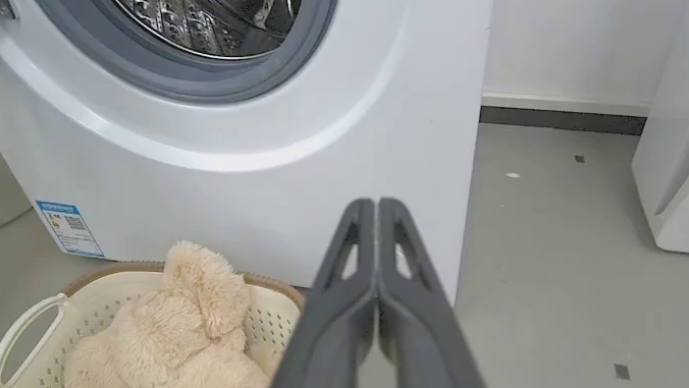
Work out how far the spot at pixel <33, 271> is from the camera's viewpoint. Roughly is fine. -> 82 centimetres
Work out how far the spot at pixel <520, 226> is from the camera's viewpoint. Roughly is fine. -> 82 centimetres
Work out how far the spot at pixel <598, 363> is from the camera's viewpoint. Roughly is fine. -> 63 centimetres
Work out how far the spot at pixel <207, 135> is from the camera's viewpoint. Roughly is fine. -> 59 centimetres
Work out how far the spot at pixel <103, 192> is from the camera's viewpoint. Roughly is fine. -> 68 centimetres
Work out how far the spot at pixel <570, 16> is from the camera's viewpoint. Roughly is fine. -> 86 centimetres
